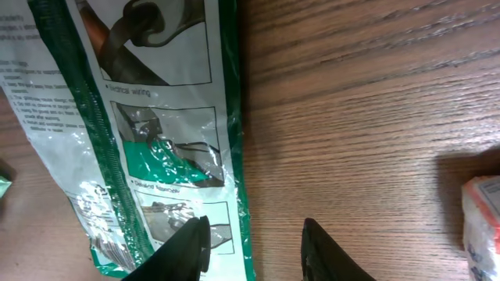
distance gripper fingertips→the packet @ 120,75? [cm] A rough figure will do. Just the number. 8
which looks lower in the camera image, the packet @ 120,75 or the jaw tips the jaw tips
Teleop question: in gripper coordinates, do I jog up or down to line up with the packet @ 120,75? up
